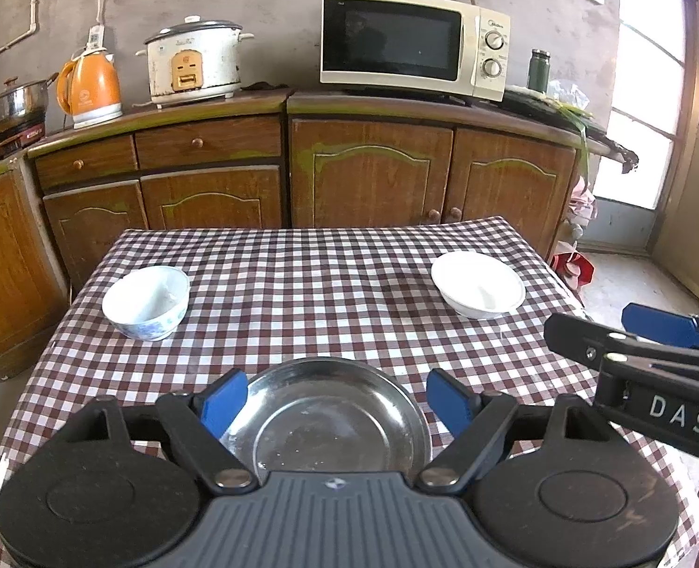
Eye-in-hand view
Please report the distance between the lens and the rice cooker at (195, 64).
680 mm
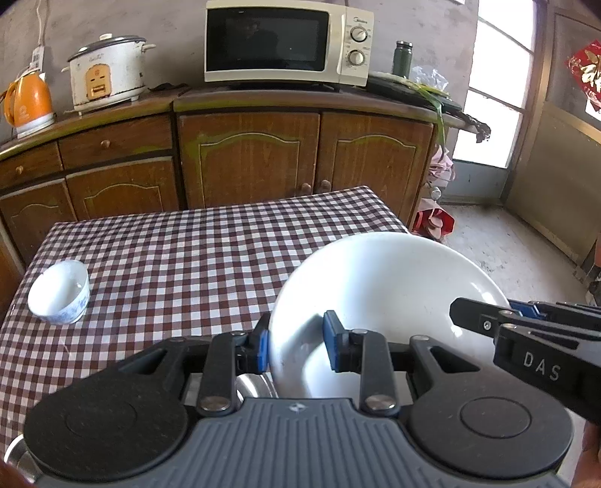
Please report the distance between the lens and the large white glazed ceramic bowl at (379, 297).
177 mm
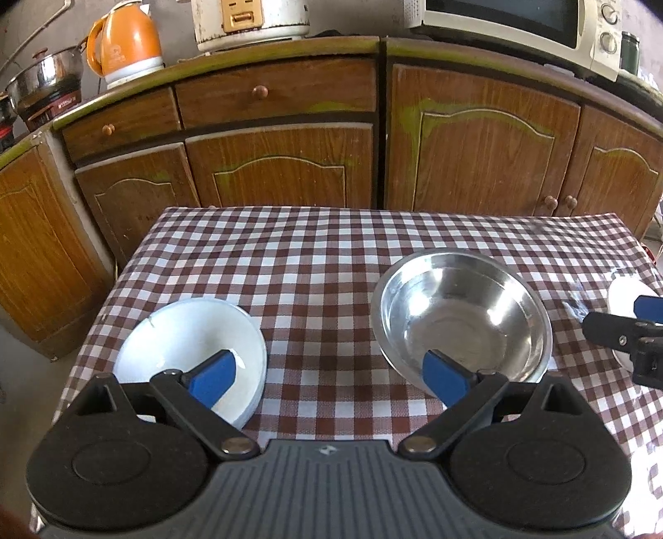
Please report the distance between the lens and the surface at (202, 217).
450 mm
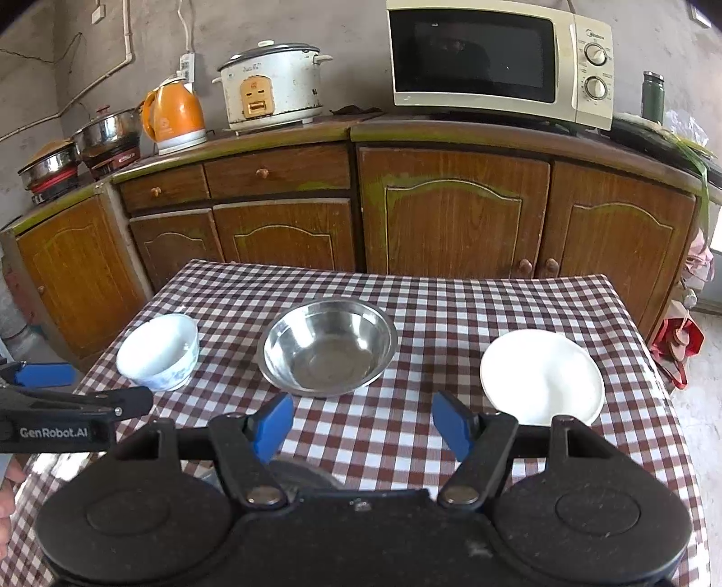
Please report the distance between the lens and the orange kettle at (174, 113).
730 mm
